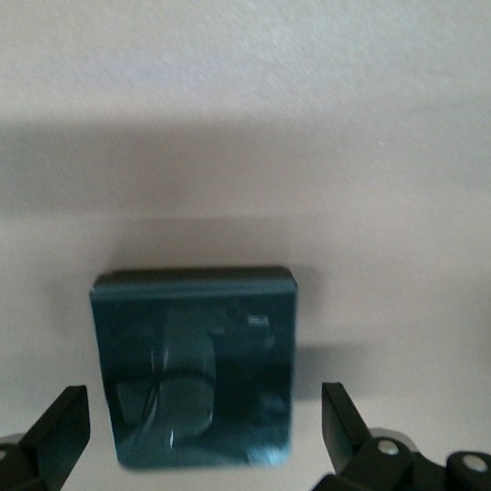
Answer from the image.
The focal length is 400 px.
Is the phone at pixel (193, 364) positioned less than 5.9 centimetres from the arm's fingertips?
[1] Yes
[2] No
1
